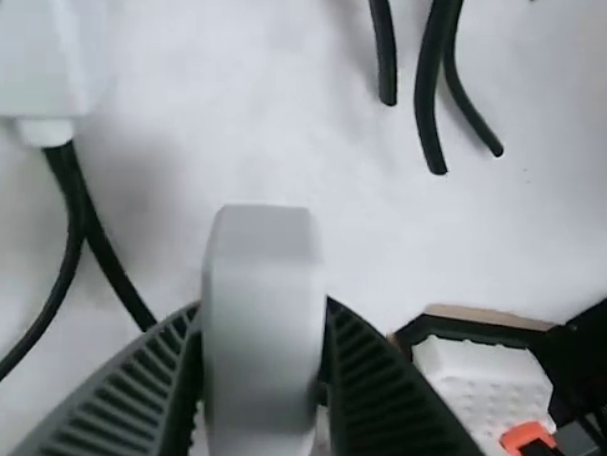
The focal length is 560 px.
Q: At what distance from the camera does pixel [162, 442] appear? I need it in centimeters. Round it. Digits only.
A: 9
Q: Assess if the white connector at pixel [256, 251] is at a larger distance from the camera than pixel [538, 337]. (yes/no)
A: no
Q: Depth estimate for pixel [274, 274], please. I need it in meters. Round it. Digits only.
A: 0.10
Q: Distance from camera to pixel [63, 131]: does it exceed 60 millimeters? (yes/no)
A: yes
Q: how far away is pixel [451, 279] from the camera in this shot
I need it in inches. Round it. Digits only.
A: 8
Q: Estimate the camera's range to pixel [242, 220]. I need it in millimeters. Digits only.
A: 110
